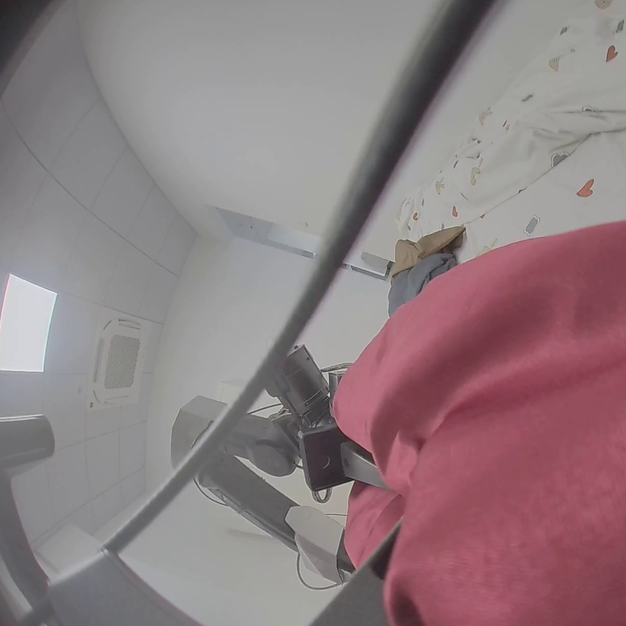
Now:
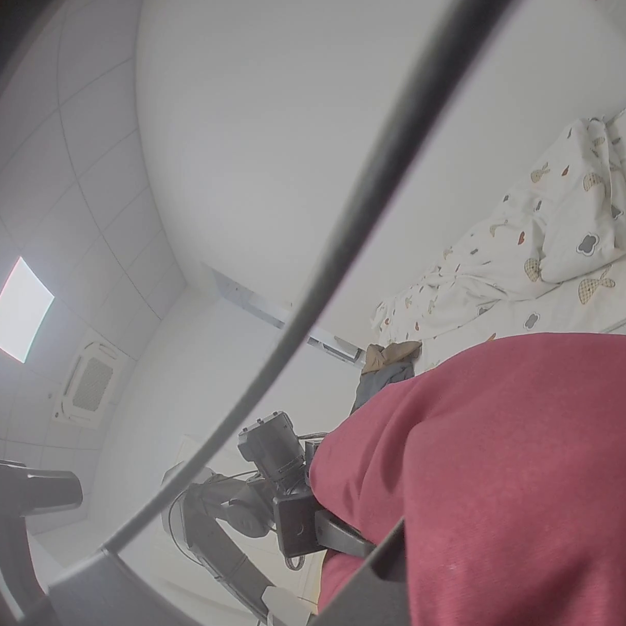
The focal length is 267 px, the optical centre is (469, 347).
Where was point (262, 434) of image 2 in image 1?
moved
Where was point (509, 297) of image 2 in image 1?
[609, 126]
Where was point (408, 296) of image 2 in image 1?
[439, 180]
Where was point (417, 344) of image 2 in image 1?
[459, 230]
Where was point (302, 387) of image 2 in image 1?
[335, 311]
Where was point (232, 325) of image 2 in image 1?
[251, 263]
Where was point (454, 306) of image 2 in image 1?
[512, 162]
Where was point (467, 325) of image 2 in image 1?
[535, 184]
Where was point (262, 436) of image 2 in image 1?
moved
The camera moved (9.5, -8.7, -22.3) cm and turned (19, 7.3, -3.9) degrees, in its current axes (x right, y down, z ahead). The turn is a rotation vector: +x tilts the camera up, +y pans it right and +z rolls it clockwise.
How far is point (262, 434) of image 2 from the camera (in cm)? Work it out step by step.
In image 1: it moved, so can't triangulate
Depth by eye ≈ 22.1 cm
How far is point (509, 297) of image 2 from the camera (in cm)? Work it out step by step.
In image 1: (609, 126)
Lens distortion: too large to triangulate
Depth by eye ≈ 65.3 cm
